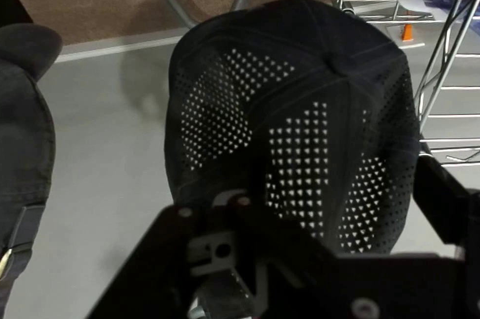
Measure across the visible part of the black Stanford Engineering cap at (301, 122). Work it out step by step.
Physical span: about 14.6 cm
Endpoints: (169, 97), (418, 144)
Apparent span = sqrt((418 - 169)^2 + (144 - 97)^2) = 253 px
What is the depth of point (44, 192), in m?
0.249
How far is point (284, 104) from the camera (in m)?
0.155
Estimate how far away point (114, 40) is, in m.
1.242
